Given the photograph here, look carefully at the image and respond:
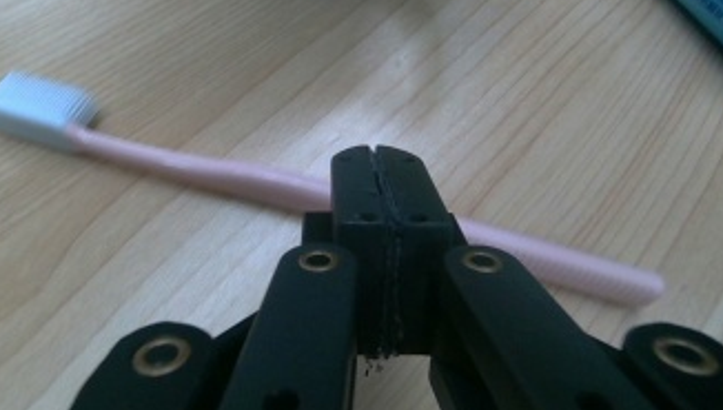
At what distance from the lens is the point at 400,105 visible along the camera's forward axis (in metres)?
0.15

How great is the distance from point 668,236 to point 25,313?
178 millimetres

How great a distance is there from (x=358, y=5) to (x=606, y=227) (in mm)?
107

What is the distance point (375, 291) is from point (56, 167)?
0.10 m

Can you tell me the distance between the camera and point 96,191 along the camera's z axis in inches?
5.09

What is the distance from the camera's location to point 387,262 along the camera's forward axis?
0.08 metres

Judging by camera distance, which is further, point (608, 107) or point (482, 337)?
point (608, 107)

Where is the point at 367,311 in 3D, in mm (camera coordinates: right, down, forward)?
(1, 18, 82)

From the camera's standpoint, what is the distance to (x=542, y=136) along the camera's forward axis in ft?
0.51

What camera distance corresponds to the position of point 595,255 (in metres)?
0.14

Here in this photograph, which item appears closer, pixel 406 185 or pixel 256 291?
pixel 406 185

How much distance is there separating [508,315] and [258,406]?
0.111 ft

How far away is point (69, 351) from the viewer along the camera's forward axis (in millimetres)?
114

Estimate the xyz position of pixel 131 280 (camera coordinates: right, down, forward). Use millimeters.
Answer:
(-59, 19, 122)

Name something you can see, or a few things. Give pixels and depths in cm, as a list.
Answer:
- pink toothbrush (238, 173): 13.3 cm

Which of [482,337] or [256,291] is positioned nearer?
[482,337]

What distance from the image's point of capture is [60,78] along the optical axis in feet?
0.46

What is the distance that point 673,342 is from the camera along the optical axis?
6.1cm
